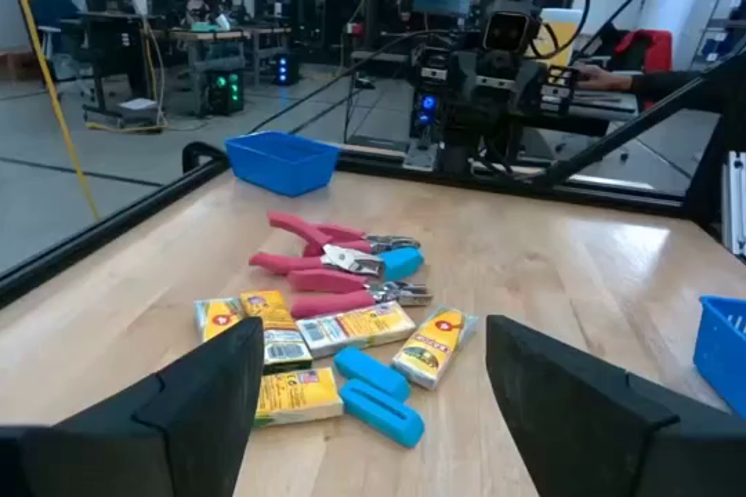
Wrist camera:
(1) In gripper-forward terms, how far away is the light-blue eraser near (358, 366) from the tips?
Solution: That'd be 17.3 cm.
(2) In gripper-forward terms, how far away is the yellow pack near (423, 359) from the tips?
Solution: That'd be 18.1 cm.
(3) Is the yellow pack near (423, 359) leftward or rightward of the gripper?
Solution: Confirmed: right.
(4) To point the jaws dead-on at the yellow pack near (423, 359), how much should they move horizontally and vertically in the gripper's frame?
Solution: It's 5.7 cm right and 12.7 cm down.
